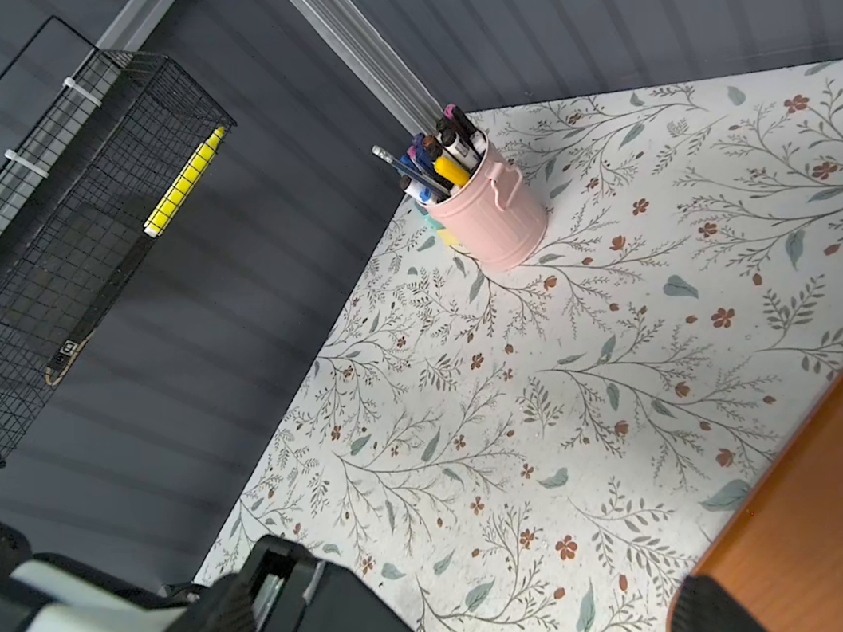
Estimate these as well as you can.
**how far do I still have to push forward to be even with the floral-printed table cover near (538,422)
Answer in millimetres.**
about 314 mm

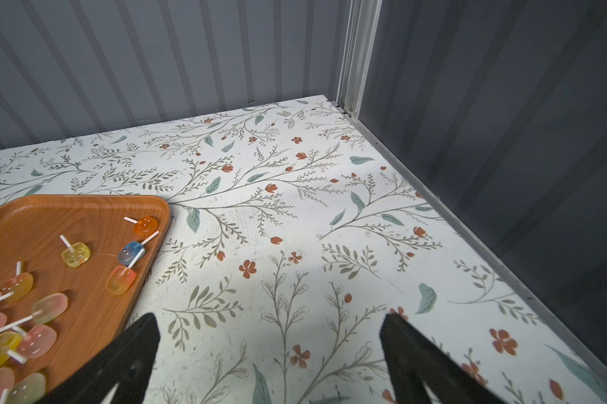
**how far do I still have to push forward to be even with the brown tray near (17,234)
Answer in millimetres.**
about 141 mm

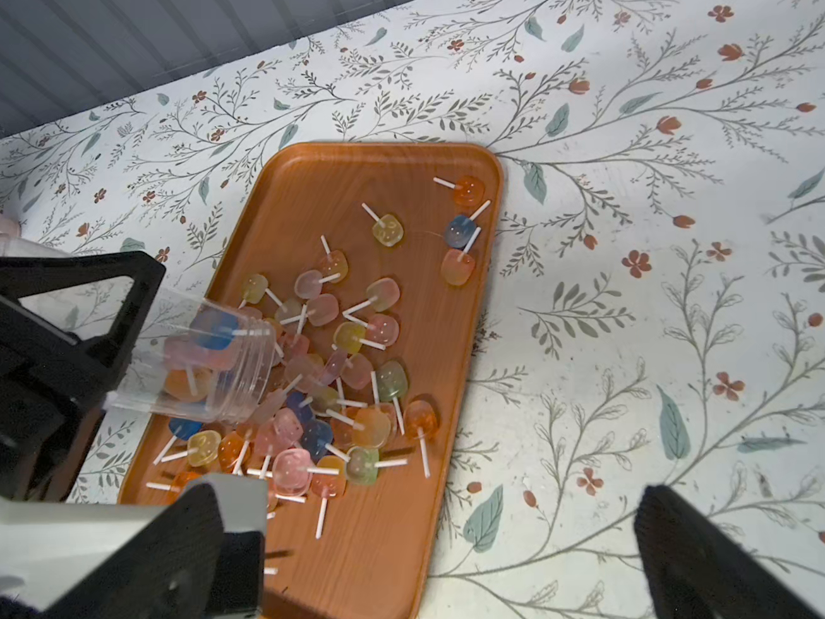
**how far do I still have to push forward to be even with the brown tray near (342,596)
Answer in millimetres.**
about 72 mm

